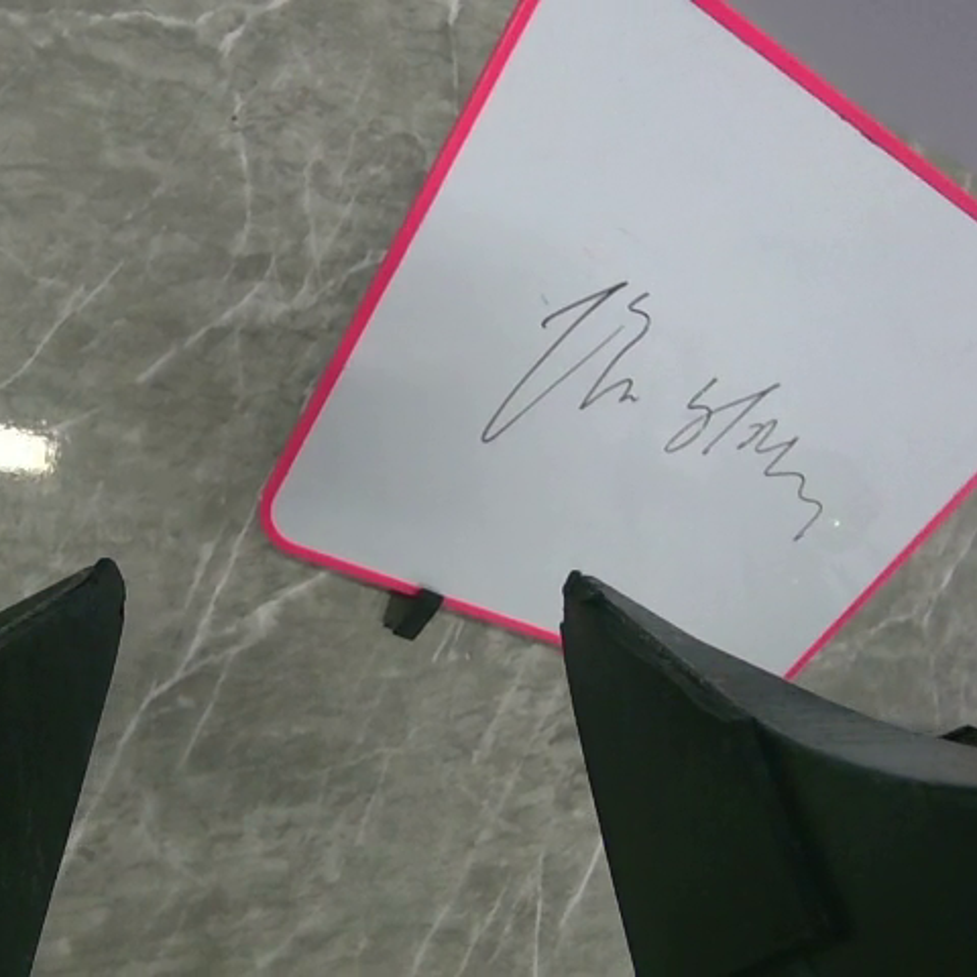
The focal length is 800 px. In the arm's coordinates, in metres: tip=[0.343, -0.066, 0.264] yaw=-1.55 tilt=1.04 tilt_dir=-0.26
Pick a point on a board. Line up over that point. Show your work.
Board: at (684, 345)
Where the gripper would land: (133, 574)
Gap right in the image ≈ 0.214 m
Gap up in the image ≈ 0.107 m
Image right, in the arm's axes = (cos(yaw), sin(yaw)) = (cos(-1.55), sin(-1.55)) = (0.021, -1.000)
Image up, in the arm's axes = (-sin(yaw), cos(yaw)) = (1.000, 0.021)
Move = gap right · image right + gap up · image up = 0.214 · (0.021, -1.000) + 0.107 · (1.000, 0.021) = (0.111, -0.212) m
Target = tip + move = (0.343, -0.066) + (0.111, -0.212) = (0.454, -0.278) m
Distance to move = √(0.111² + (-0.212)²) = 0.239 m
Lined up to begin with (within 0.02 m)? 0.239 ≥ 0.02, so no
